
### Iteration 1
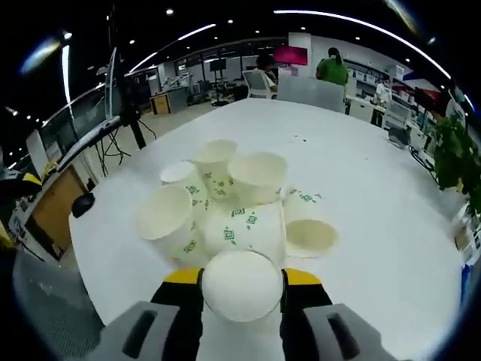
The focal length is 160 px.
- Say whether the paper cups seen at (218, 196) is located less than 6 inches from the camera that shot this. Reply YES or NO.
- NO.
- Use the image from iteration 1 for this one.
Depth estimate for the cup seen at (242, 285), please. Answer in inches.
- 3.3 inches.
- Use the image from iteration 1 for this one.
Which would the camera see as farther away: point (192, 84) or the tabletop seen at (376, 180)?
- Point (192, 84).

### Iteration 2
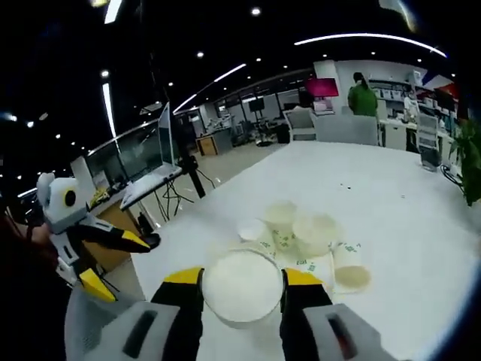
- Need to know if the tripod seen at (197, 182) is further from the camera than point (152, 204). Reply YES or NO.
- NO.
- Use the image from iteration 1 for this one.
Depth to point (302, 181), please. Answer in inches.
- 11.3 inches.
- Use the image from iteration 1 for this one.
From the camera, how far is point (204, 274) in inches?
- 3.6 inches.

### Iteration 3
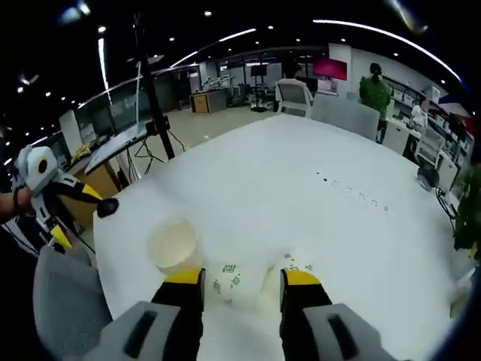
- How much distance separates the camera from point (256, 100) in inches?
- 155.2 inches.
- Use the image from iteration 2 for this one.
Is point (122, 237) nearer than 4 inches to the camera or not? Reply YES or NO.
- NO.

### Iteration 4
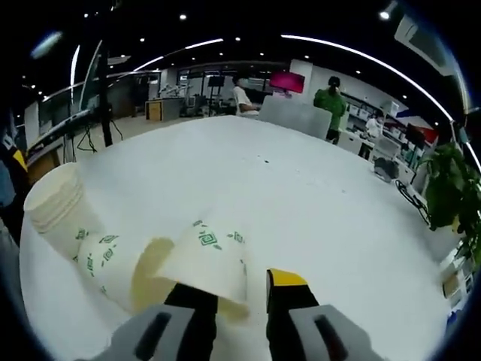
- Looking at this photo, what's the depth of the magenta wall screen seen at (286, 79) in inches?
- 80.1 inches.

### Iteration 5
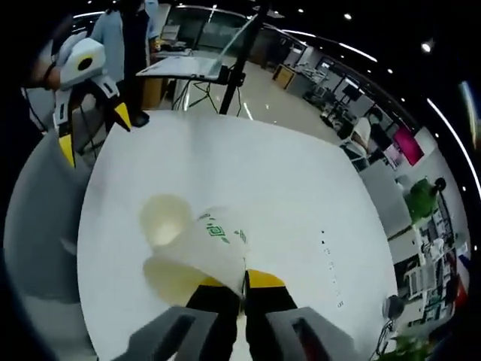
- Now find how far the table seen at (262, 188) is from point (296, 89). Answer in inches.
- 177.7 inches.
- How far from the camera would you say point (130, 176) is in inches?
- 11.4 inches.
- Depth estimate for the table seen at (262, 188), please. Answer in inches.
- 16.1 inches.
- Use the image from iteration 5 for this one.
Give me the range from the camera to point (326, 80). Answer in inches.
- 130.5 inches.
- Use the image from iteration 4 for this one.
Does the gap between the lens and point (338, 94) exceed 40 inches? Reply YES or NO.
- YES.
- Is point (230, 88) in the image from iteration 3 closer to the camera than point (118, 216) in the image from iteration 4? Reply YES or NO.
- NO.
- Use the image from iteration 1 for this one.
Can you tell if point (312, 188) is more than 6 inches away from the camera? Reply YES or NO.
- YES.
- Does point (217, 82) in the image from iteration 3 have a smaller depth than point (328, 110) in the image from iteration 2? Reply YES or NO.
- NO.
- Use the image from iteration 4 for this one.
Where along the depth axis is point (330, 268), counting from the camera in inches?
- 6.0 inches.
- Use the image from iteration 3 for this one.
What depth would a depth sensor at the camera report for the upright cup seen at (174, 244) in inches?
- 6.5 inches.
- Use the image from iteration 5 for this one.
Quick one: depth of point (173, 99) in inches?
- 63.1 inches.
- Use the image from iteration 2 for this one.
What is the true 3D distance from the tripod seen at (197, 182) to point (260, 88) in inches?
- 220.7 inches.
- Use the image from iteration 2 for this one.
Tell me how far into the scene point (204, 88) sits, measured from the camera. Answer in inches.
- 167.6 inches.
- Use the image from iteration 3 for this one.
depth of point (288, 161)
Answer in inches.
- 18.8 inches.
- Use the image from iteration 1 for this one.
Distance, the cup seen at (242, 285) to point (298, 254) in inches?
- 4.9 inches.
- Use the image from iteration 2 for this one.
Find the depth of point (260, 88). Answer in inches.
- 188.1 inches.
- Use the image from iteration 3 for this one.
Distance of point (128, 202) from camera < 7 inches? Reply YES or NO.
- NO.
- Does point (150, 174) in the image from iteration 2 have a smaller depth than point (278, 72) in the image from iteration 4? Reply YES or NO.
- YES.
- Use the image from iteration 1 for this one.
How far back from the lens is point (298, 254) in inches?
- 7.2 inches.
